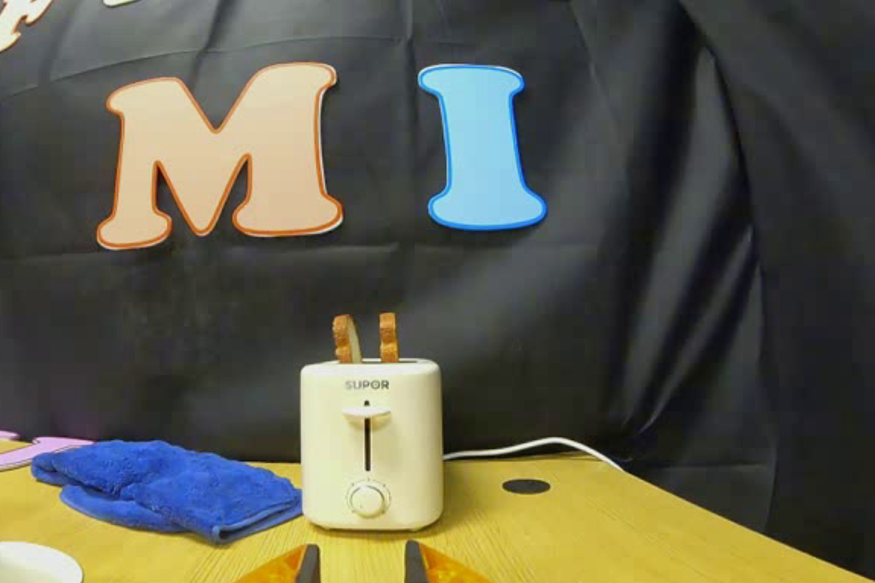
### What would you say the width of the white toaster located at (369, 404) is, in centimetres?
Around 13.1 centimetres

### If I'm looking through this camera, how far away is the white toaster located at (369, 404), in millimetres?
Around 422 millimetres

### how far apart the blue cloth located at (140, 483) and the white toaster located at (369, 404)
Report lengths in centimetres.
Around 28.9 centimetres

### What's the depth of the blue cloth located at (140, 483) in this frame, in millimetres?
Around 483 millimetres

